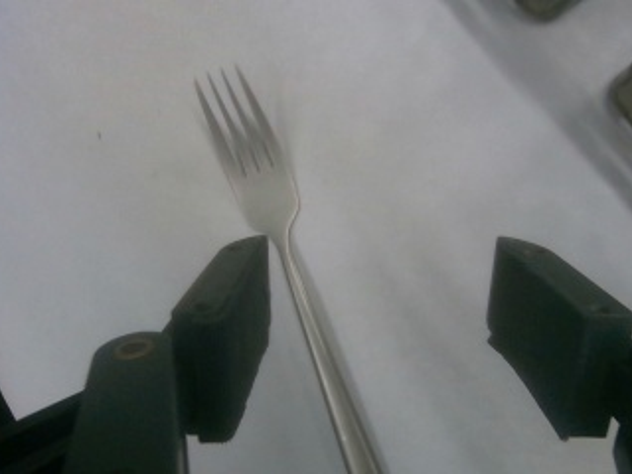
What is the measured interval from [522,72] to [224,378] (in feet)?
0.55

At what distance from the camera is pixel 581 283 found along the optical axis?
7.6 centimetres

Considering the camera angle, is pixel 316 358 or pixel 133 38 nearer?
pixel 316 358

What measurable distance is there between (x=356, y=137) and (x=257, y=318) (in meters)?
0.11

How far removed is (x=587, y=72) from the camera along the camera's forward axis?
0.17 metres

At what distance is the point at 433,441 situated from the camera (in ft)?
0.51

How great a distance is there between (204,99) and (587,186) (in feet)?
0.52

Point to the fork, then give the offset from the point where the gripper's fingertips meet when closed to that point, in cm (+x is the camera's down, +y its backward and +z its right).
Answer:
(263, 186), offset (-2.7, -6.4, -3.6)

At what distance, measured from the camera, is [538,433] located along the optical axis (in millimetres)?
150

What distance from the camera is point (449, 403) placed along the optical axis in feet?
0.51

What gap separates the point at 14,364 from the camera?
0.18m

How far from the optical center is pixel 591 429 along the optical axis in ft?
0.23

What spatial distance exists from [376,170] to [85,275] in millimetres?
125

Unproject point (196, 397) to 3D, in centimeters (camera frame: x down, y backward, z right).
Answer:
(2.6, -7.0, -1.9)

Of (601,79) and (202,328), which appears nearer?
(202,328)

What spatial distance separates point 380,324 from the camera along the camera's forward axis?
0.16 metres

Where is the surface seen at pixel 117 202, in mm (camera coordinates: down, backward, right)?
(-14, -183, -82)
